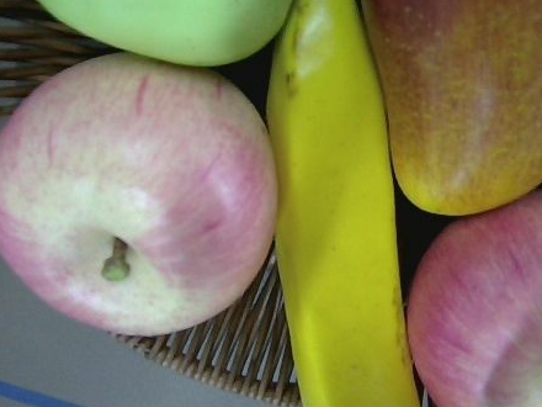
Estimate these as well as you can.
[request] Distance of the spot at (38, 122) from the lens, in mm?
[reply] about 140 millimetres
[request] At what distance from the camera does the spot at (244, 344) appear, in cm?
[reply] about 21.7 centimetres
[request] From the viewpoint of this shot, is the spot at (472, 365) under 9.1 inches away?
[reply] yes
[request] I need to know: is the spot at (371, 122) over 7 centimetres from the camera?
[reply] yes
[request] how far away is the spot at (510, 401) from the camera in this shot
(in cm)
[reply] about 15.5 centimetres
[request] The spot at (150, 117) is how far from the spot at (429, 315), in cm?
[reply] about 9.7 centimetres
